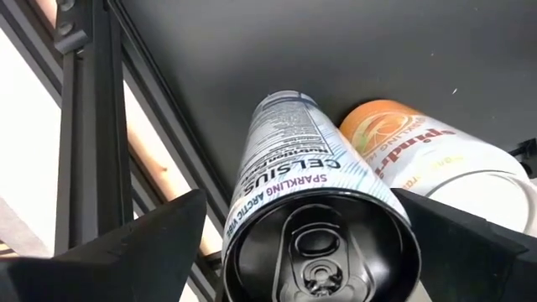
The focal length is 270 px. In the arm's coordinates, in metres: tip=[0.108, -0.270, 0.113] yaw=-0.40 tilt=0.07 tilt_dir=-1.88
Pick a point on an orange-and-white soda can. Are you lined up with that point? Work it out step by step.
Orange-and-white soda can: pixel (428, 158)
Where the gripper would land: (295, 200)
Offset right in the image: about 0.061 m
Offset up in the image: about 0.010 m
Image right, in the arm's axes = (cos(yaw), sin(yaw)) = (cos(-0.40), sin(-0.40)) = (0.921, -0.389)
Image up, in the arm's axes = (-sin(yaw), cos(yaw)) = (0.389, 0.921)
Move = offset right * image right + offset up * image up = 0.061 * (0.921, -0.389) + 0.010 * (0.389, 0.921) = (0.060, -0.015) m
Goal = tip + move = (0.108, -0.270) + (0.060, -0.015) = (0.168, -0.285) m
Distance to move = sqrt(0.060^2 + (-0.015)^2) = 0.062 m
Lined up (within 0.02 m)? 0.062 >= 0.02, so no
